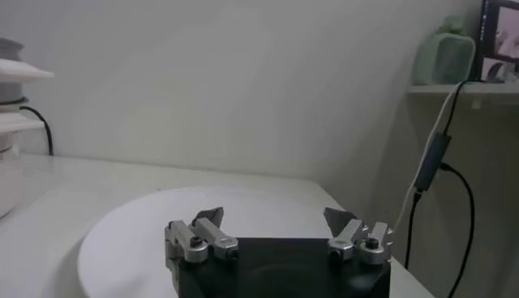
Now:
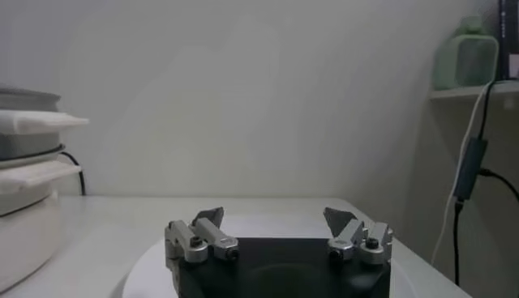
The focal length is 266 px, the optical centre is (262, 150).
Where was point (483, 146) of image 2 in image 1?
[446, 142]
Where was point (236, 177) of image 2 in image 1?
[211, 150]
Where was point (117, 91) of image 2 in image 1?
[91, 47]
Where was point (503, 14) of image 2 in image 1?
[484, 17]
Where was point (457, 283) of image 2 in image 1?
[406, 264]
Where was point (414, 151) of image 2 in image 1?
[385, 141]
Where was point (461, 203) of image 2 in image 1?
[419, 193]
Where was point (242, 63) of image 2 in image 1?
[226, 34]
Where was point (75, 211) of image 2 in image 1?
[39, 170]
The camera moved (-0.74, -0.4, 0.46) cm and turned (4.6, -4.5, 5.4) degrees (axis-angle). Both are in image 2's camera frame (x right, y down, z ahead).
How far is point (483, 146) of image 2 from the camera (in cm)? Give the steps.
Same point in image 1: (446, 142)
Lens distortion: small
Corrected for the turn = (446, 142) rotated by (-4.6, 4.5, -5.4) degrees = (478, 144)
Disparity in x = 478 - 483 = -5 px, too small to triangulate
Depth ≈ 51.0 cm
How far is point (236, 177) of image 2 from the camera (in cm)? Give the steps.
Same point in image 1: (211, 150)
Lens distortion: small
Corrected for the turn = (211, 150) rotated by (-4.6, 4.5, -5.4) degrees = (233, 175)
Disparity in x = 233 - 236 = -3 px, too small to triangulate
Depth ≈ 65.3 cm
